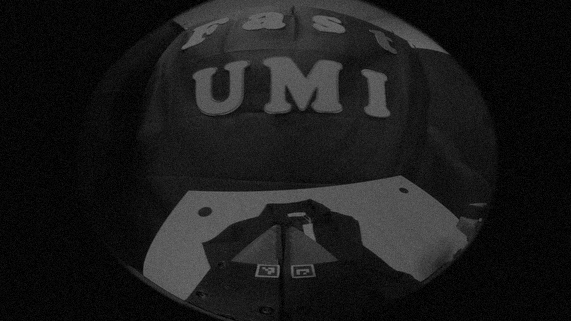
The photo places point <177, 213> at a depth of 33.8 cm.
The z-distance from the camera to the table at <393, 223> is 30.2 cm.
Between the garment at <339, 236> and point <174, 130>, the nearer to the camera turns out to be the garment at <339, 236>.
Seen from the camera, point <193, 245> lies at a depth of 23.9 cm.
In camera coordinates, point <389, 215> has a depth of 34.3 cm.
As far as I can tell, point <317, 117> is 54.8 cm from the camera.
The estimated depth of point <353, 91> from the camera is 49.4 cm.
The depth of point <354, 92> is 49.6 cm.
